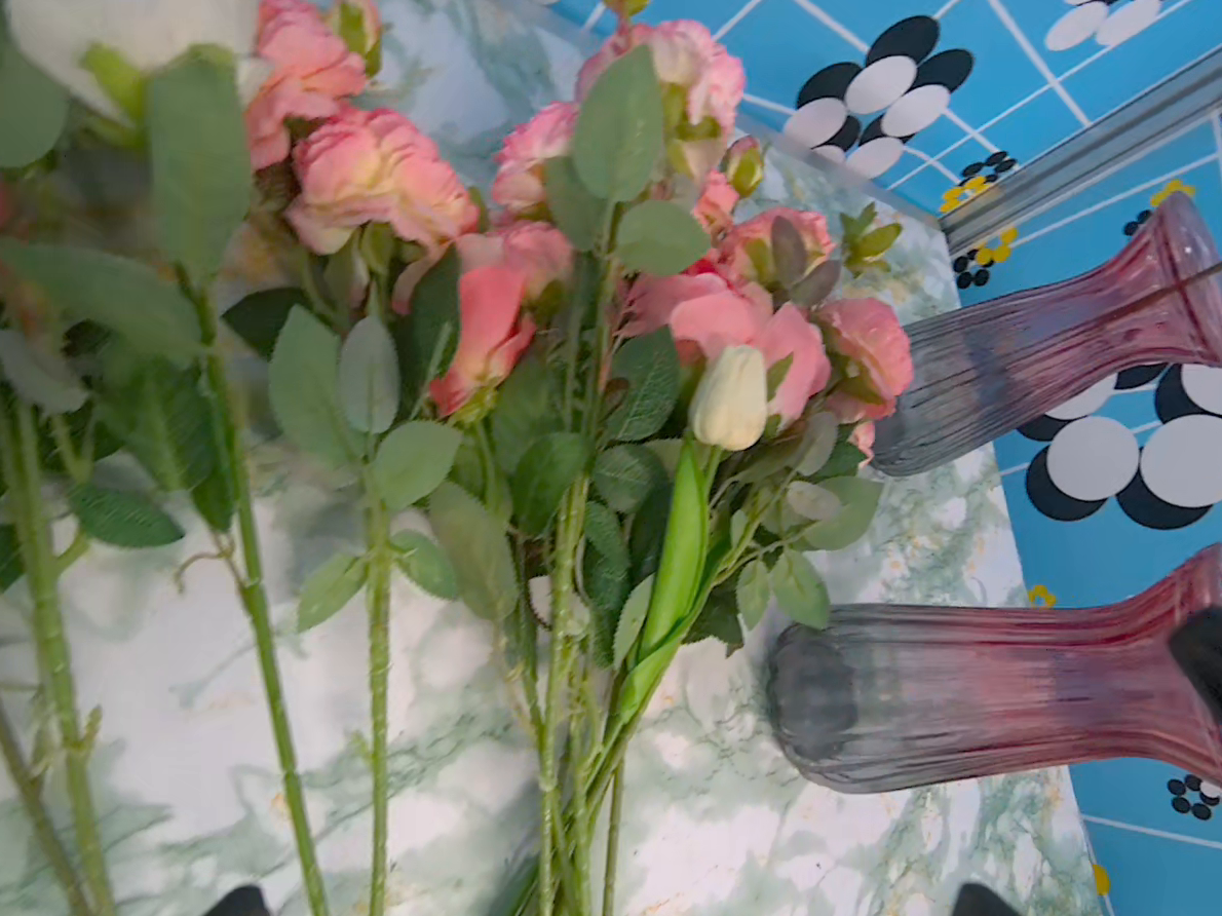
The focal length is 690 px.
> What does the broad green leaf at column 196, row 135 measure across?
~3.0cm.
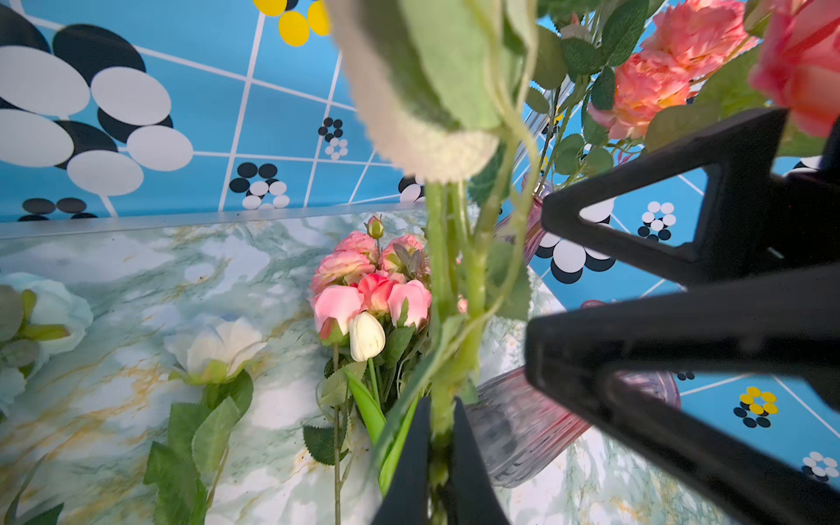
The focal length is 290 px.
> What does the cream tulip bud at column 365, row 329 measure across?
~3.6cm.
